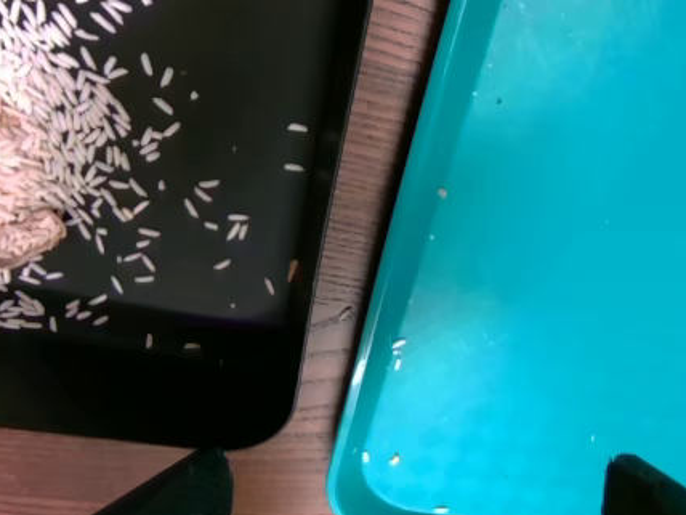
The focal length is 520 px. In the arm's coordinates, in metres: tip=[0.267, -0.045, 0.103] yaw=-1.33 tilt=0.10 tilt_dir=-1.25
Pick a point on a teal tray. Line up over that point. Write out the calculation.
Teal tray: pixel (629, 241)
Where the gripper would land: (389, 263)
Gap right in the picture ≈ 0.094 m
Gap up in the picture ≈ 0.002 m
Picture right, in the arm's axes = (cos(yaw), sin(yaw)) = (cos(-1.33), sin(-1.33)) = (0.238, -0.971)
Picture up, in the arm's axes = (-sin(yaw), cos(yaw)) = (0.971, 0.238)
Move = gap right · picture right + gap up · picture up = 0.094 · (0.238, -0.971) + 0.002 · (0.971, 0.238) = (0.024, -0.091) m
Goal = tip + move = (0.267, -0.045) + (0.024, -0.091) = (0.291, -0.136) m
Distance to move = √(0.024² + (-0.091)²) = 0.094 m
Lined up already (within 0.02 m)? 0.094 ≥ 0.02, so no
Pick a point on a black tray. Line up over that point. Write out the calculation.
Black tray: pixel (226, 353)
Where the gripper would land: (389, 263)
Gap right in the picture ≈ -0.065 m
Gap up in the picture ≈ -0.042 m
Picture right, in the arm's axes = (cos(yaw), sin(yaw)) = (cos(-1.33), sin(-1.33)) = (0.238, -0.971)
Picture up, in the arm's axes = (-sin(yaw), cos(yaw)) = (0.971, 0.238)
Move = gap right · picture right + gap up · picture up = -0.065 · (0.238, -0.971) + (-0.042) · (0.971, 0.238) = (-0.056, 0.053) m
Goal = tip + move = (0.267, -0.045) + (-0.056, 0.053) = (0.211, 0.008) m
Distance to move = √((-0.056)² + 0.053²) = 0.077 m
Lined up already (within 0.02 m)? 0.077 ≥ 0.02, so no
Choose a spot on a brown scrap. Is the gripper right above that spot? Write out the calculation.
Brown scrap: pixel (24, 241)
Where the gripper would land: (389, 263)
Gap right in the picture ≈ -0.124 m
Gap up in the picture ≈ 0.009 m
Picture right, in the arm's axes = (cos(yaw), sin(yaw)) = (cos(-1.33), sin(-1.33)) = (0.238, -0.971)
Picture up, in the arm's axes = (-sin(yaw), cos(yaw)) = (0.971, 0.238)
Move = gap right · picture right + gap up · picture up = -0.124 · (0.238, -0.971) + 0.009 · (0.971, 0.238) = (-0.021, 0.123) m
Goal = tip + move = (0.267, -0.045) + (-0.021, 0.123) = (0.246, 0.078) m
Distance to move = √((-0.021)² + 0.123²) = 0.125 m
Lined up (within 0.02 m)? 0.125 ≥ 0.02, so no
